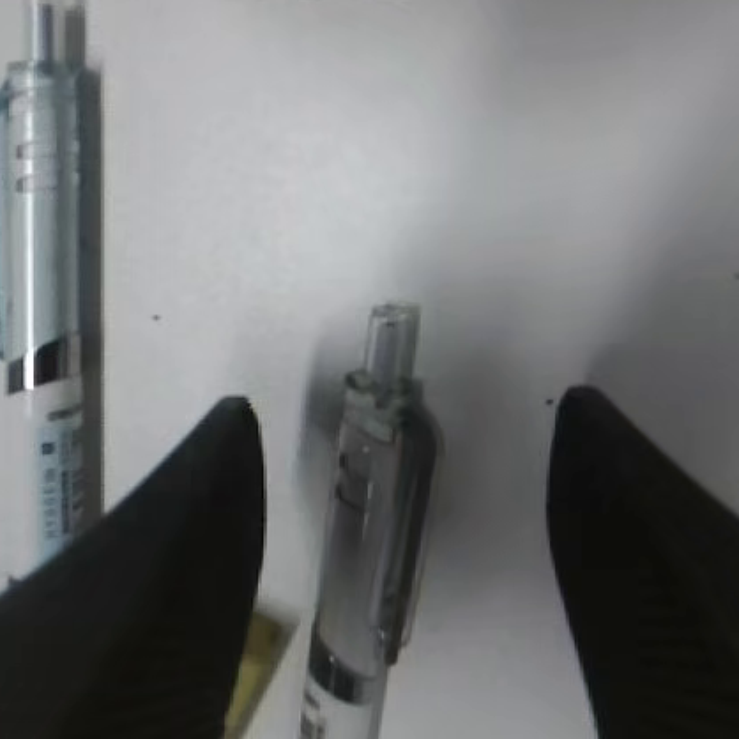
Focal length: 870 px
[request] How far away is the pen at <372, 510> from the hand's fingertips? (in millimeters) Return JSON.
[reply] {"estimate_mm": 10}
